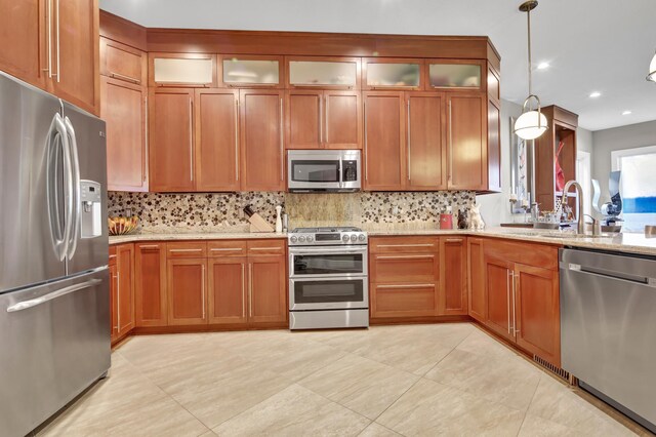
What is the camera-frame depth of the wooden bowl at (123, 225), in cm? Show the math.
Edges: (108, 226), (138, 224)
Physical size across the view ≈ 31.0 cm
Size in the image = √((138 − 108)² + (226 − 224)²) = 30 px
Focal length ≈ 310 px
Depth = focal length × physical size ÷ size in the image = 310 × 31.0 ÷ 30 = 320.3 cm
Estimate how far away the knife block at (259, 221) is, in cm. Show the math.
Edges: (249, 228), (273, 228)
Physical size across the view ≈ 26.8 cm
Size in the image = 273 − 249 = 24 px
Depth = focal length × physical size ÷ size in the image = 310 × 26.8 ÷ 24 = 346.2 cm
